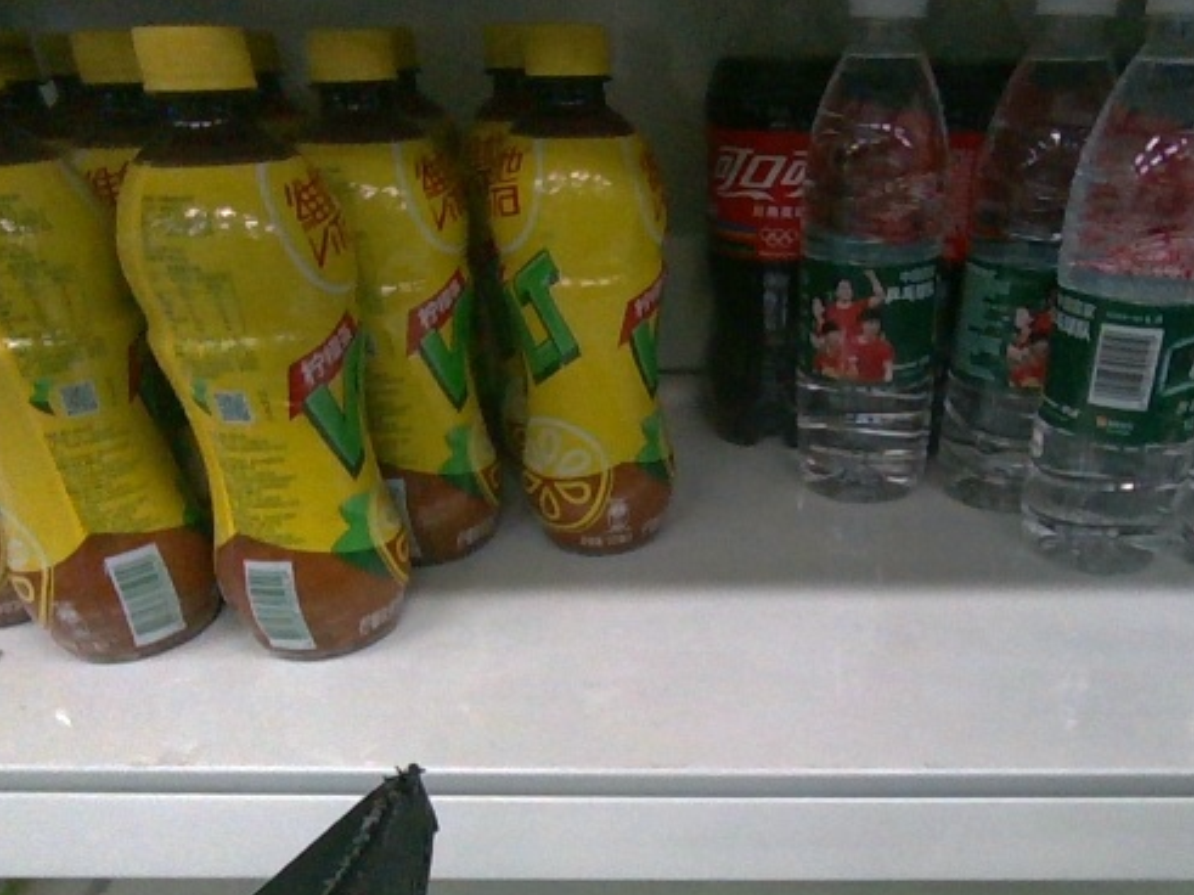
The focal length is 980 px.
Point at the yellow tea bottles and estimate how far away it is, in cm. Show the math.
Pixel: (283, 353)
Opposite edges: (160, 366), (358, 306)
Span in pixels = √((358 - 160)² + (366 - 306)²) = 207 px
Actual span ≈ 6.3 cm
Depth = focal length · actual span / span in pixels = 980 · 6.3 / 207 = 29.8 cm
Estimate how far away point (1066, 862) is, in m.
0.315
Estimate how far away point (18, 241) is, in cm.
28.8
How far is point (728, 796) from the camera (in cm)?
31.8
